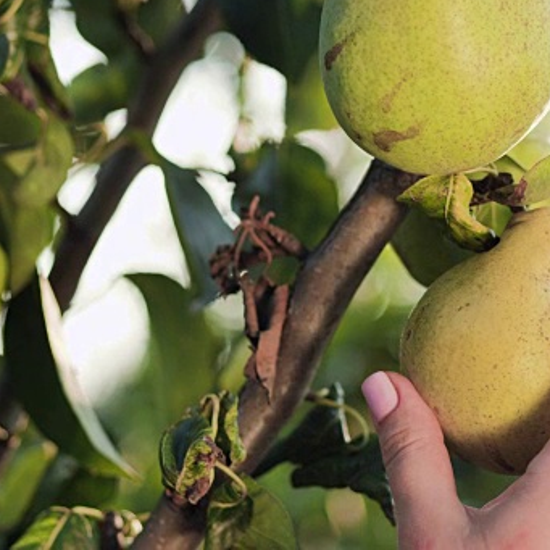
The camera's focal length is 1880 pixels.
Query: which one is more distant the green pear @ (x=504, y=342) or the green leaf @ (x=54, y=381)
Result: It would be the green leaf.
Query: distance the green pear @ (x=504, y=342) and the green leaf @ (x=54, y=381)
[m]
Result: Roughly 0.235 meters in a straight line.
